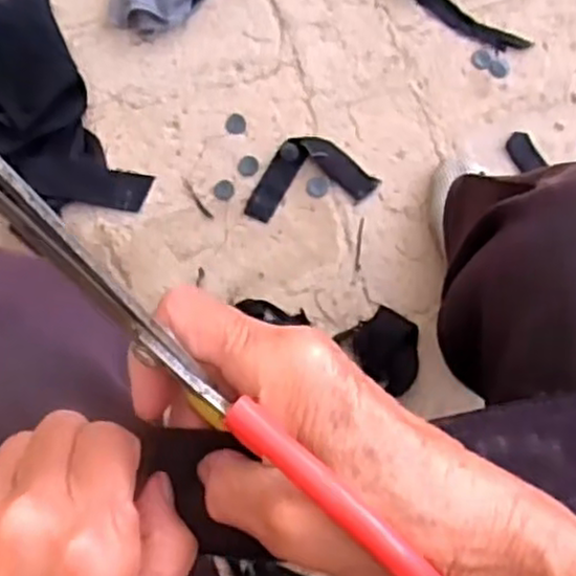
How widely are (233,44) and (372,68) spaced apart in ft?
0.504

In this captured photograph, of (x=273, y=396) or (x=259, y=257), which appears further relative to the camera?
(x=259, y=257)

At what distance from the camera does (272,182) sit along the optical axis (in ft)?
2.592

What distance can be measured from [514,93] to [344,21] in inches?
7.91

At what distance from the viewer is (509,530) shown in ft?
0.726

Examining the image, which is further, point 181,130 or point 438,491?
point 181,130

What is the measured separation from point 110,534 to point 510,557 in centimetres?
11.7

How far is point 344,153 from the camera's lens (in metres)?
0.807

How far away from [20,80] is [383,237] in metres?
0.407

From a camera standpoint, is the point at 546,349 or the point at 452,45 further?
the point at 452,45

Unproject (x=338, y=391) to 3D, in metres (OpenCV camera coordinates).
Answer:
(0.015, 0.031, 0.229)

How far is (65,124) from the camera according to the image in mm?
793

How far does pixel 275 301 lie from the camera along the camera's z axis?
0.770 meters

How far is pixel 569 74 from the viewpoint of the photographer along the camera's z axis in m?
0.836

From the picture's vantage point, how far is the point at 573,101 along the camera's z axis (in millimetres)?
831

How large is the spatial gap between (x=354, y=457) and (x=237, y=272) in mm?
557

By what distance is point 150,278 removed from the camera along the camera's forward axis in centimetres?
77.7

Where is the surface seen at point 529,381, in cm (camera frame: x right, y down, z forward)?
(9.8, 3.8, 31.1)

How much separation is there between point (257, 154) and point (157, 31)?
0.576ft

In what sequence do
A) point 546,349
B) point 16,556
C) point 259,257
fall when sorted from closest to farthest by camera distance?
point 16,556, point 546,349, point 259,257

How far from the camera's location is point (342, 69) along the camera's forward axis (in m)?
0.829

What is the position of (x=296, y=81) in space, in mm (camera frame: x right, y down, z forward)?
(9, -222, 826)

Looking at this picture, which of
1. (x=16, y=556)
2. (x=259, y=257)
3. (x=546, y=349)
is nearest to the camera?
(x=16, y=556)
